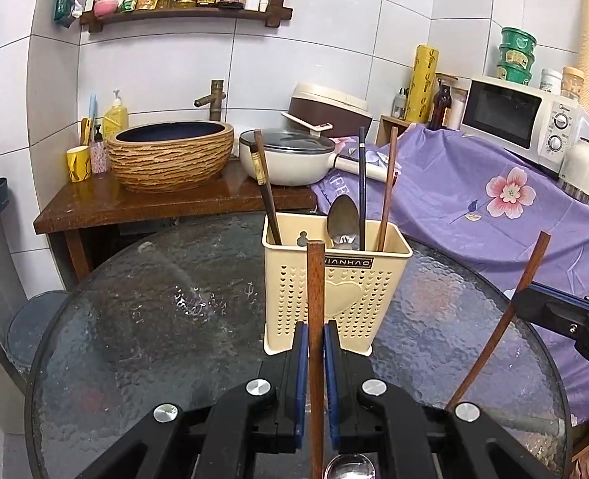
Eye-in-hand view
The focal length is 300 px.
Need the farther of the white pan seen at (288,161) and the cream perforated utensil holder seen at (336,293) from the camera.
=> the white pan
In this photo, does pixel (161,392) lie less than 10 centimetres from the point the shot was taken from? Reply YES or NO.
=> NO
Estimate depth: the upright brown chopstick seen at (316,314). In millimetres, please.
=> ~120 millimetres
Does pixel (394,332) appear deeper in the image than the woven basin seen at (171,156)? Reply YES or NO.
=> NO
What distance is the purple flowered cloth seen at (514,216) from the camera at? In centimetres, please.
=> ~67.1 centimetres
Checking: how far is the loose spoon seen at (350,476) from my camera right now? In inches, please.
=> ~7.8 inches
